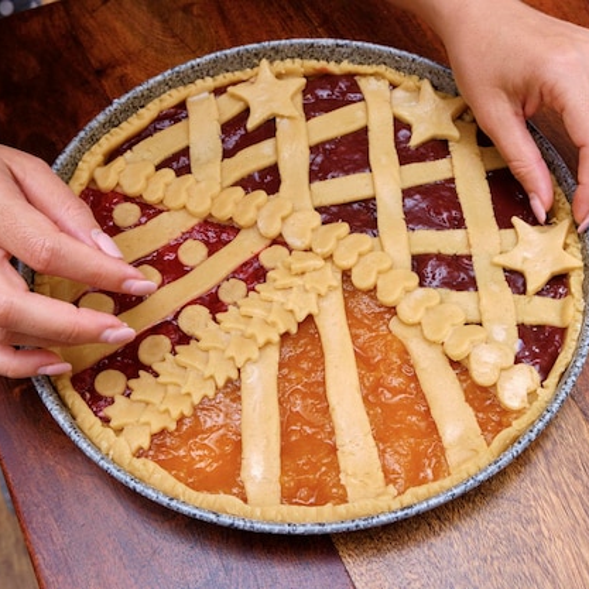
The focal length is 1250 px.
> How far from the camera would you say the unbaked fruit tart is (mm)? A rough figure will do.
Approx. 630 millimeters.
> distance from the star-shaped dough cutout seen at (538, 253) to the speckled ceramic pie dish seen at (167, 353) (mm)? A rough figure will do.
Approx. 193 millimeters.
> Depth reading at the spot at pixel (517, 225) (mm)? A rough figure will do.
Approx. 642 millimeters.
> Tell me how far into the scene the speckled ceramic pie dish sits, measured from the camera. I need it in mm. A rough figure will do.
Approx. 619 millimeters.
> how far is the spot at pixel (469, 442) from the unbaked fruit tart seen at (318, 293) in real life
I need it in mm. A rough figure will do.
Approx. 109 millimeters.
